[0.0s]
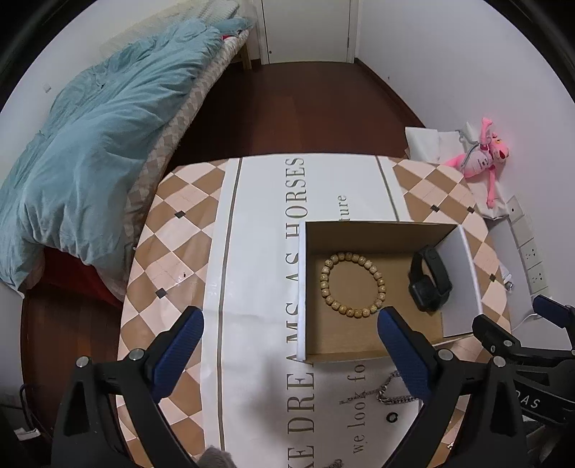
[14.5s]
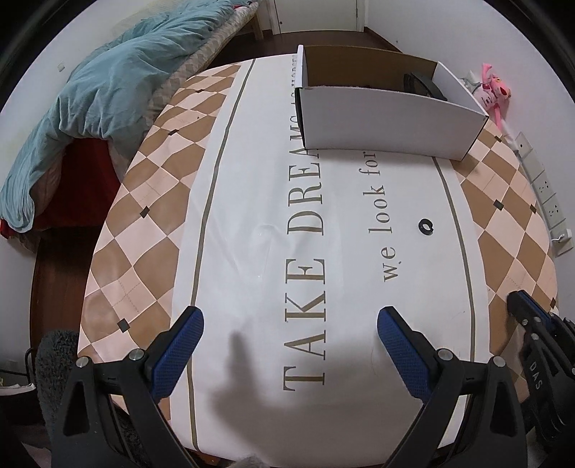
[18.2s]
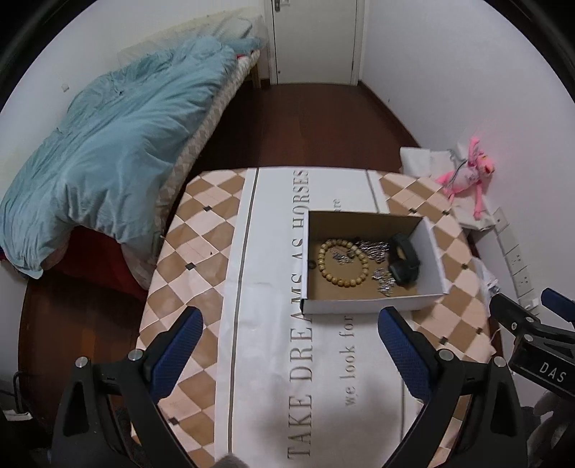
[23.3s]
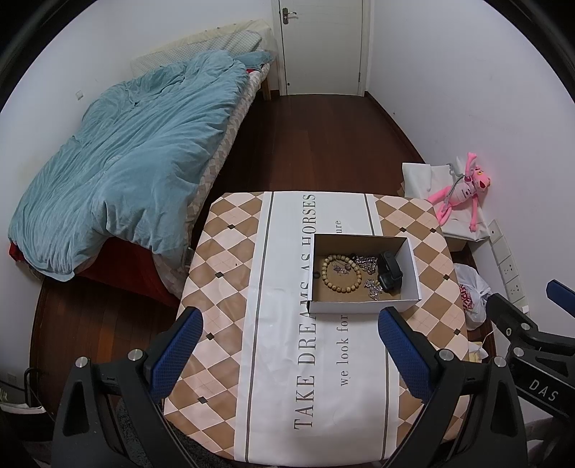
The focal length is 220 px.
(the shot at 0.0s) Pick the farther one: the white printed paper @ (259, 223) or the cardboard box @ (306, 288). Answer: white printed paper
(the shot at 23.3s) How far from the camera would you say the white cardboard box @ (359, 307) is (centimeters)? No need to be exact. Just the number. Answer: 32
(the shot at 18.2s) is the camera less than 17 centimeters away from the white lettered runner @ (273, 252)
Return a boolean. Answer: false
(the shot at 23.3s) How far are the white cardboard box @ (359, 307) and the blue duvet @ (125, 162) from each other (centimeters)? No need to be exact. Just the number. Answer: 58
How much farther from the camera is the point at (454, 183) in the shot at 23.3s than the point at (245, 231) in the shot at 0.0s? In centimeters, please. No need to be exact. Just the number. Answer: 45
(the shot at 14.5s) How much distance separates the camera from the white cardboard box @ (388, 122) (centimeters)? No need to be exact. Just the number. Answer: 15
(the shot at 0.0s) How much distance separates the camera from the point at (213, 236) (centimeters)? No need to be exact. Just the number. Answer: 28
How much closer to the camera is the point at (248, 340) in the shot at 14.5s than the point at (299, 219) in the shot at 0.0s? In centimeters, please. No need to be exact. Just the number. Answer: 14
